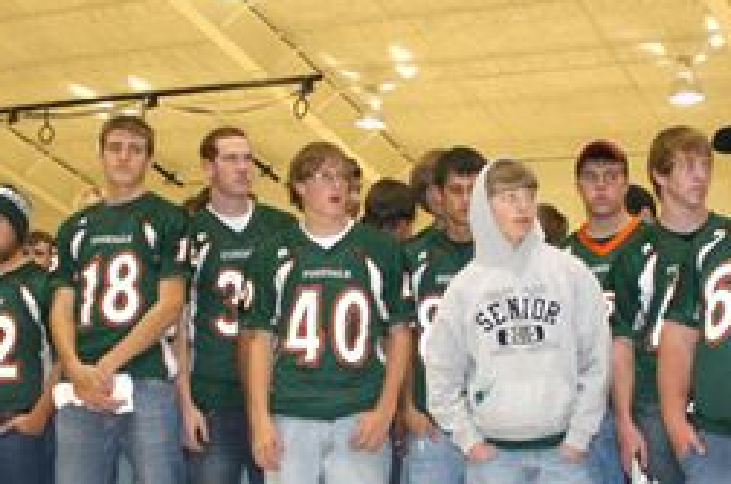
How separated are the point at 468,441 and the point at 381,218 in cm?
148

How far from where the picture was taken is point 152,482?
4.51m

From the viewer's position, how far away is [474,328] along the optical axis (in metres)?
4.06

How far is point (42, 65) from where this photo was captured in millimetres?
16420

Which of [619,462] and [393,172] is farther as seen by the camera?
[393,172]

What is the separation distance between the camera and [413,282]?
4.64 meters

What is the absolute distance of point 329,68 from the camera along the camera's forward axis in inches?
619

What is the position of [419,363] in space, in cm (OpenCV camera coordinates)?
(18, 41, 449)

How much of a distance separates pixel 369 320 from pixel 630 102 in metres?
12.4

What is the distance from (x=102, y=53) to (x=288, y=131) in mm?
2698

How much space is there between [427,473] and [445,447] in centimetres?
10

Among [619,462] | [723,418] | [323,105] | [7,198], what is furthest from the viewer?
[323,105]

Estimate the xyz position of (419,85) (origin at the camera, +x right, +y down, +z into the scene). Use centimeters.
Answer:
(64, -183, 1609)

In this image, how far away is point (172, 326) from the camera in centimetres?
468

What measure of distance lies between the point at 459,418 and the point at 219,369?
0.98 m

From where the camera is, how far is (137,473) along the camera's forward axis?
15.2 ft

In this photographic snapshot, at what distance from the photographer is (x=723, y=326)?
3.74 metres

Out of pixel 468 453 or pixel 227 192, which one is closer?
pixel 468 453

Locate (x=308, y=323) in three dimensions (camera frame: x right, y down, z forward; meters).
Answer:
(-0.18, 0.26, 4.34)

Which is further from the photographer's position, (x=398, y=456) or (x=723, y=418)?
(x=398, y=456)

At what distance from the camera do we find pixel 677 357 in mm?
3887

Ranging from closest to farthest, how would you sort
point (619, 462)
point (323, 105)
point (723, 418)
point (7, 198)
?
1. point (723, 418)
2. point (619, 462)
3. point (7, 198)
4. point (323, 105)

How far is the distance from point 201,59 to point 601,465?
12.0 metres
